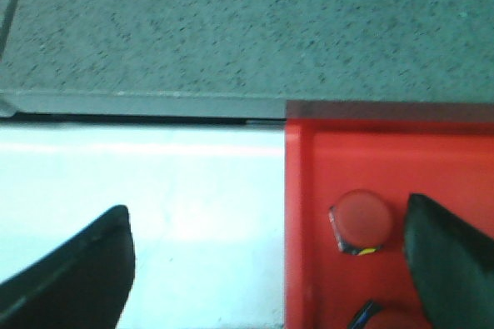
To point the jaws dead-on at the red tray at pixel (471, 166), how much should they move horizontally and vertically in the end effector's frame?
Right by 16.9 centimeters; down by 8.8 centimeters.
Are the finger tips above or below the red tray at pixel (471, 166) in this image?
Below.
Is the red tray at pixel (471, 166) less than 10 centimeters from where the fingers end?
No.
